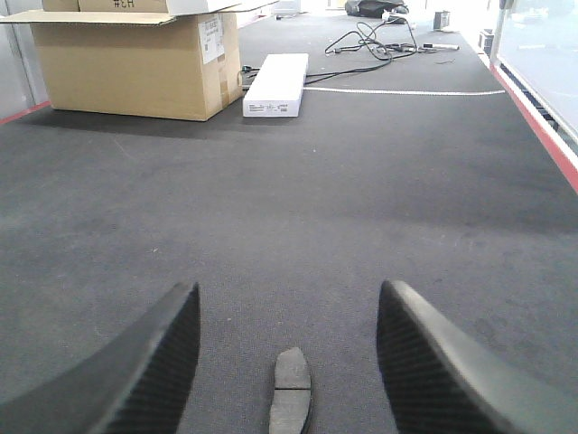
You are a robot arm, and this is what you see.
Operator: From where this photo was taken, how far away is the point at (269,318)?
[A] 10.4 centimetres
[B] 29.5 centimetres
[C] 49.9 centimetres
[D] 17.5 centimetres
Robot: [C]
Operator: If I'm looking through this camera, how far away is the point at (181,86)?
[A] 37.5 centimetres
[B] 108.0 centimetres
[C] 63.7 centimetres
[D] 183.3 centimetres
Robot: [B]
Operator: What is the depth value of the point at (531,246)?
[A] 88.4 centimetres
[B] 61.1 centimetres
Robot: [B]
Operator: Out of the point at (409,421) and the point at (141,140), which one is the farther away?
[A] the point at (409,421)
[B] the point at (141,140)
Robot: [B]
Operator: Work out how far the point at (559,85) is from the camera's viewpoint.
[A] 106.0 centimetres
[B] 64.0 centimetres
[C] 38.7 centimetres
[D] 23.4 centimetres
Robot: [A]
